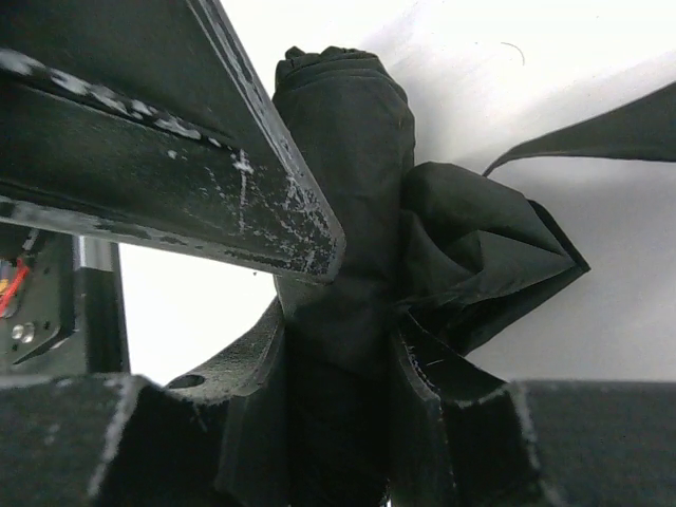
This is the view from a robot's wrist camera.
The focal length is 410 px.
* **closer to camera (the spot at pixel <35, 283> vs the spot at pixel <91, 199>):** The spot at pixel <91, 199>.
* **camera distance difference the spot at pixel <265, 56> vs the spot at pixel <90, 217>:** 17.6 cm.
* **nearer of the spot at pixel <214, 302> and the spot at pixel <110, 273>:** The spot at pixel <214, 302>.
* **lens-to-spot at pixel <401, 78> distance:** 19.8 cm.
